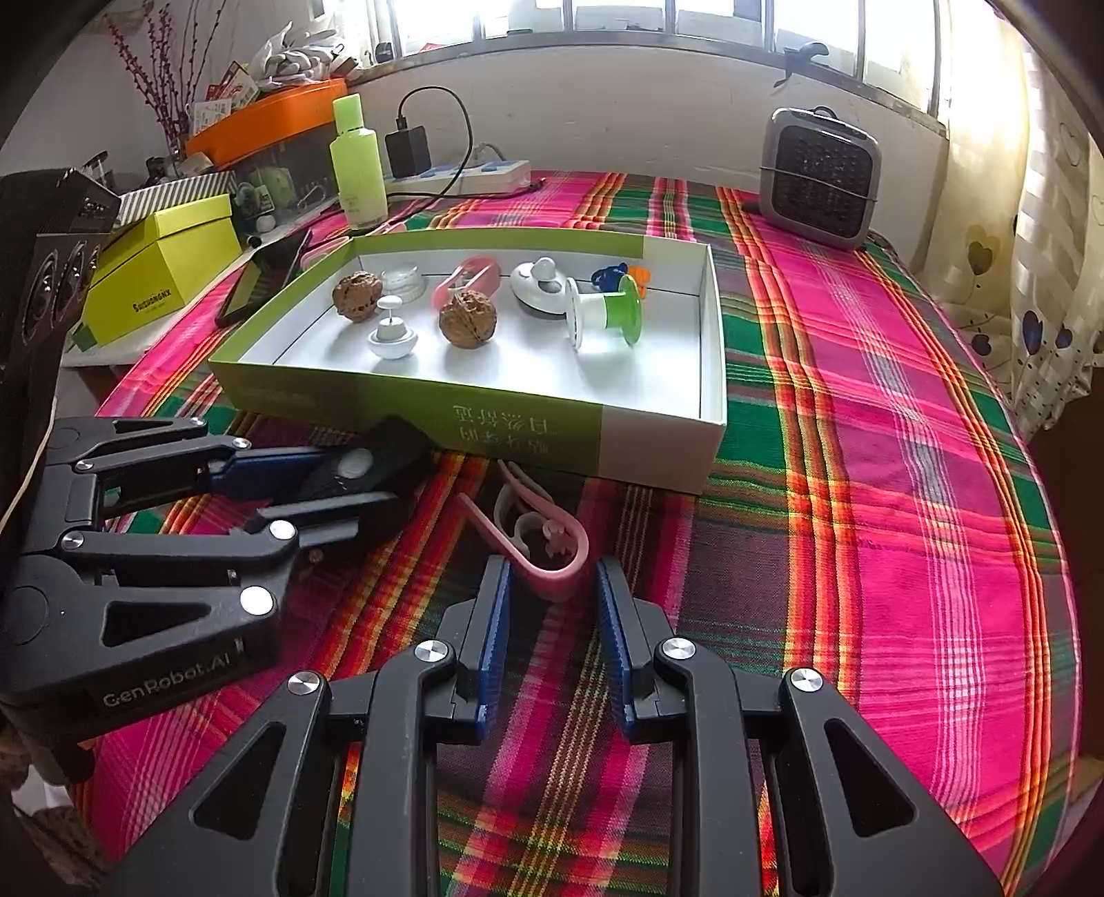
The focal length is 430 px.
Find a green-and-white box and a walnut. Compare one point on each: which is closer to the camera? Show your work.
Green-and-white box: at (642, 412), depth ≈ 12.1 cm
Walnut: at (466, 319), depth ≈ 18.8 cm
Comparison: 12.1 < 18.8
Answer: green-and-white box
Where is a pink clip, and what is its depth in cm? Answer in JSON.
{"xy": [565, 534], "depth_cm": 12.8}
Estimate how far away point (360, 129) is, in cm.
29.7
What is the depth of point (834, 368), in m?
0.187
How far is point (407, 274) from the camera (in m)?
0.232
